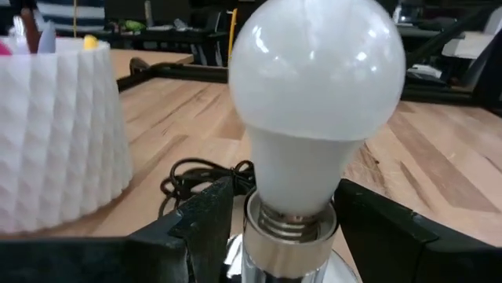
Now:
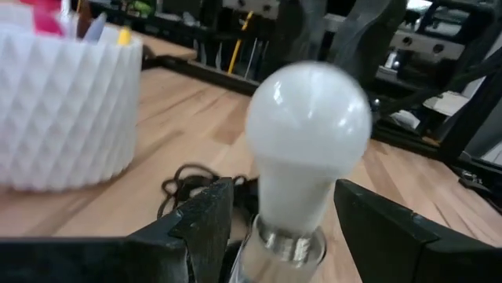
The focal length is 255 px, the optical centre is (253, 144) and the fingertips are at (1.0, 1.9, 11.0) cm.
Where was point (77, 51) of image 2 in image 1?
[22, 67]
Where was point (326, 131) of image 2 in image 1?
[339, 74]
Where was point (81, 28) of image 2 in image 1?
[30, 44]
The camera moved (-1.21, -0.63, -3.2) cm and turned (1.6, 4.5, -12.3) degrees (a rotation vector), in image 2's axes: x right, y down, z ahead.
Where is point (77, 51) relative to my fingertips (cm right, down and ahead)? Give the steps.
In image 1: (22, 67)
Lens distortion: small
With the camera's turn undone = (22, 67) rotated by (-1.6, -4.5, 12.3) degrees = (9, 17)
Disparity in x = 9 - 77 = -68 px
Pixels from centre = 9 - 253 = -244 px
Depth = (focal length * move right - pixels from centre * move ahead) / disparity = (255 * (-1.21) - (-244) * (-3.2)) / (-68) = (-308.55 - 780.8) / (-68) = -1089.35 / (-68) = 16.0 cm
Right of the camera ≈ -11.2 cm
Down from the camera ≈ -5.9 cm
Offset = (right, down, depth) - fingertips = (-11.2, -5.9, 16.0) - (1.0, 1.9, 11.0) = (-12.2, -7.8, 5.0) cm
Would the fingertips close on that exact spot? no
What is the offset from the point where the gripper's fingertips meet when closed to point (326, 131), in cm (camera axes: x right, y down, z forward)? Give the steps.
In image 1: (339, 74)
Lens distortion: small
With the camera's turn undone = (339, 74) rotated by (-1.6, -4.5, 12.3) degrees = (329, 100)
Disparity in y = 100 - 131 = -31 px
Pixels from centre = 100 - 144 = -44 px
Depth = (focal length * move down - pixels from centre * move ahead) / disparity = (255 * (-0.63) - (-44) * (-3.2)) / (-31) = (-160.65 - 140.8) / (-31) = -301.45 / (-31) = 9.7 cm
Right of the camera = (x - centre x) * depth / focal length = (326 - 253) * 9.7 / 255 = 2.8 cm
Down from the camera = (y - centre y) * depth / focal length = (131 - 144) * 9.7 / 255 = -0.5 cm
Offset = (right, down, depth) - fingertips = (2.8, -0.5, 9.7) - (1.0, 1.9, 11.0) = (1.8, -2.4, -1.3) cm
Would the fingertips close on that exact spot? no
